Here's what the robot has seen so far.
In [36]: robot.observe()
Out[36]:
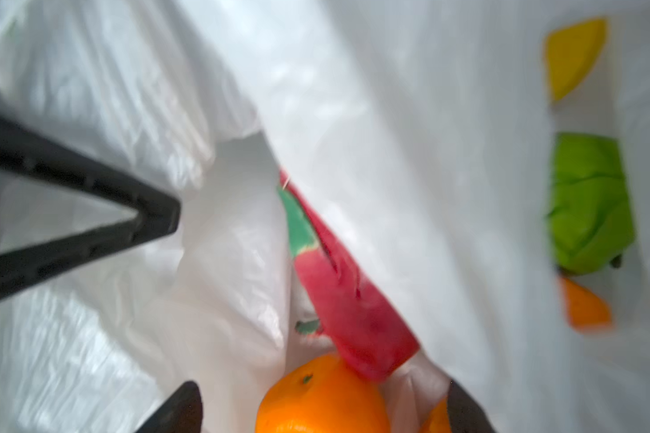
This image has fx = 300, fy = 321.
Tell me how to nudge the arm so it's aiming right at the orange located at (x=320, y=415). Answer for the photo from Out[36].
right by 0.2 centimeters and down by 5.8 centimeters
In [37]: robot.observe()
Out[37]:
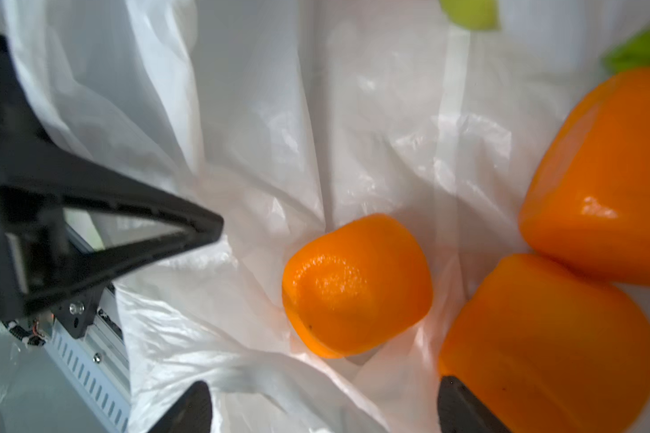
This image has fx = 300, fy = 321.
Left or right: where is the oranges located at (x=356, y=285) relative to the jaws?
right
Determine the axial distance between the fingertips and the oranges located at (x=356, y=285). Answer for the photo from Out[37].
approx. 4.4 centimeters
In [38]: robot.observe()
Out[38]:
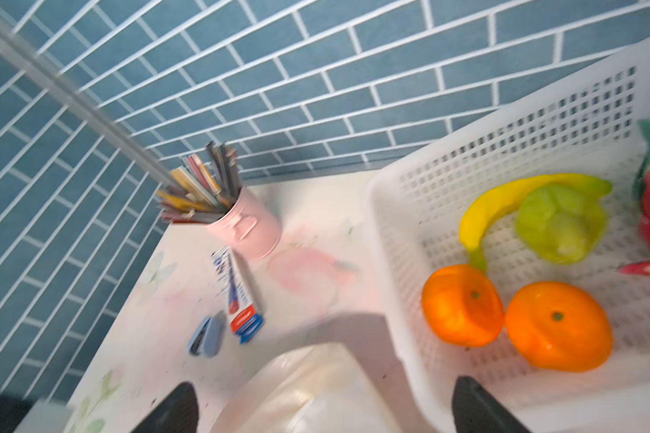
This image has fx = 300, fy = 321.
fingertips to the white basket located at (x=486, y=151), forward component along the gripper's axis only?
approx. 27.8 centimeters
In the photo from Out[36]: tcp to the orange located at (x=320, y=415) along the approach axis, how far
approx. 2.9 centimeters
